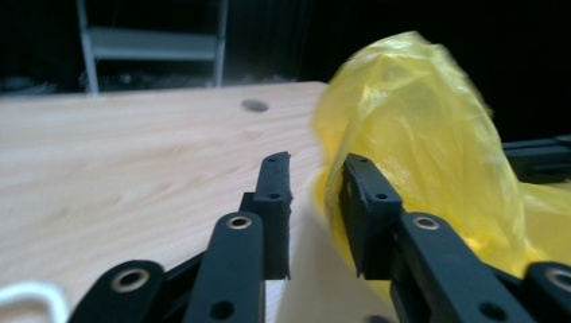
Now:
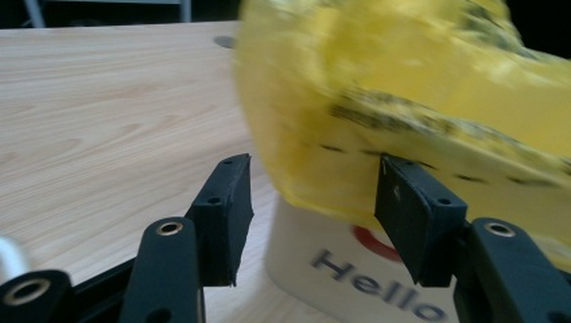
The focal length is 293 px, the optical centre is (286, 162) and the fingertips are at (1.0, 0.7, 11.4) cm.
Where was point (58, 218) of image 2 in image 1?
[97, 269]
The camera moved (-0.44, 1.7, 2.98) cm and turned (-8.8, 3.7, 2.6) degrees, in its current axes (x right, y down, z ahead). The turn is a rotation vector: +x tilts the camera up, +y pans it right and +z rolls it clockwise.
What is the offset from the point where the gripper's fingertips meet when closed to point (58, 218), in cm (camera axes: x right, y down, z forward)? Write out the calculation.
Same point in image 1: (97, 269)
Lens distortion: small
Without the rotation = (97, 269) rotated by (8.8, -3.7, -2.6) degrees = (83, 233)
Disparity in x = 83 − 58 = 25 px
Pixels from centre = 83 − 286 = -203 px
Depth = (focal length × move right − pixels from centre × move ahead) / disparity = (293 × (-0.44) − (-203) × 2.98) / 25 = (-128.92 − (-604.94)) / 25 = 476.02 / 25 = 19.0 cm
Right of the camera = (x − centre x) × depth / focal length = (58 − 286) × 19.0 / 293 = -14.8 cm
Down from the camera = (y − centre y) × depth / focal length = (218 − 162) × 19.0 / 293 = 3.6 cm
From the fingertips = (right, down, depth) − fingertips = (-14.8, 3.6, 19.0) − (1.0, 0.7, 11.4) = (-15.8, 2.9, 7.6) cm
Between the fingers? no
